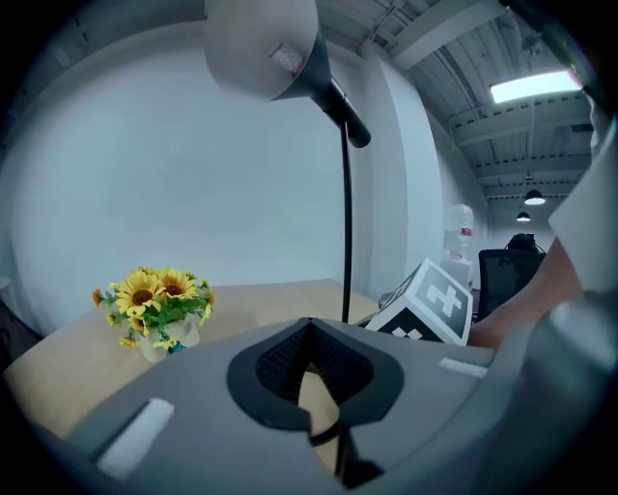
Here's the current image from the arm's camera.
[request] Estimate how far the spot at [390, 157] lies from the spot at [283, 276] in the physical scene. I need it in millimeters.
[reply] About 911 mm.
[request] The spot at [390, 157] or the spot at [322, 333], which one's closer?
[reply] The spot at [322, 333].
[request] Which object lies further away from the lens, the spot at [307, 297] or the spot at [272, 198]?
[reply] The spot at [272, 198].
[request] What's the camera's distance to the spot at [283, 276]? I need it in millimeters.
[reply] About 691 mm.
[request] How far is the spot at [307, 297] to the spot at [216, 334]? I need it in millimeters.
[reply] About 335 mm.
